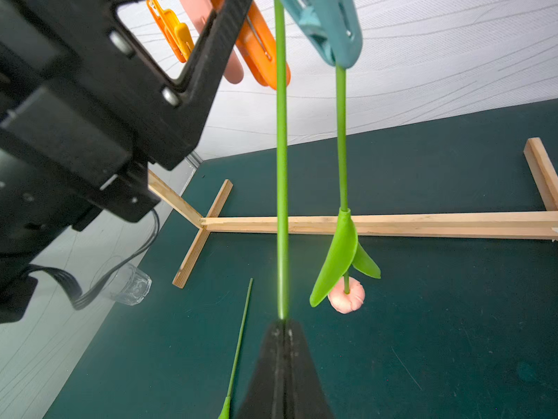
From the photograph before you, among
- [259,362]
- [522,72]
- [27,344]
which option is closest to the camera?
[259,362]

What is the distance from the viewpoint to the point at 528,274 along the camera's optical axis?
27.3cm

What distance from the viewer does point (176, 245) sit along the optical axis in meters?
0.609

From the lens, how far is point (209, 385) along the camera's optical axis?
0.362 m

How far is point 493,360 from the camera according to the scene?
0.810 feet

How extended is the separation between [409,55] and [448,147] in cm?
16.9

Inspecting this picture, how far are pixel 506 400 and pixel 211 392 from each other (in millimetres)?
350

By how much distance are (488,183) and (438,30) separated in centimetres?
24.2

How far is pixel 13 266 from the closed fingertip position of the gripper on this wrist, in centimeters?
12.9

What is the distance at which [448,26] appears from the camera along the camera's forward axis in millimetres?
370

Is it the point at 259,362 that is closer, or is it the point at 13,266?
the point at 259,362

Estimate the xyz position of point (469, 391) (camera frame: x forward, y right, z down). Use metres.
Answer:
(0.242, 0.192, 0.171)

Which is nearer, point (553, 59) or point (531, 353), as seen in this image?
point (531, 353)

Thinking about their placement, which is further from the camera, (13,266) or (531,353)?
(531,353)

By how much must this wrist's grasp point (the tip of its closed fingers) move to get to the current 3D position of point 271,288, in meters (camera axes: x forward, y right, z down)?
(0.315, -0.012, 0.079)

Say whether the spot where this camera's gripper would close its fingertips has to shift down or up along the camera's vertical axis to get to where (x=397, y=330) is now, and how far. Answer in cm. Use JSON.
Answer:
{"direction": "down", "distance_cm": 9.2}

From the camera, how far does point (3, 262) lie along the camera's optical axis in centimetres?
10.7

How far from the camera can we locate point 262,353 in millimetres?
74

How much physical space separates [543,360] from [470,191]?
207mm

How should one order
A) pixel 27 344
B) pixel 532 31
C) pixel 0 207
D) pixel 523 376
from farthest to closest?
pixel 27 344
pixel 532 31
pixel 523 376
pixel 0 207

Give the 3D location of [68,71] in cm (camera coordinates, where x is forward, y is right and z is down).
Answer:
(7.2, -6.6, -4.0)

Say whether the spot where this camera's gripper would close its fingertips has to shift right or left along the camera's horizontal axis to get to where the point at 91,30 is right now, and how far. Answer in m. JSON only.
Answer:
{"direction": "left", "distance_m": 0.056}

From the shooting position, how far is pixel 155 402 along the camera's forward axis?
385 mm

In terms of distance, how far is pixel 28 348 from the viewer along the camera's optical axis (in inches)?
19.81

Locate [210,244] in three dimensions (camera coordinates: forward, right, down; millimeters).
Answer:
(553, -160, 75)

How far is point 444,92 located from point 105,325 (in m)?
0.857

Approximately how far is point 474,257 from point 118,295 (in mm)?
643
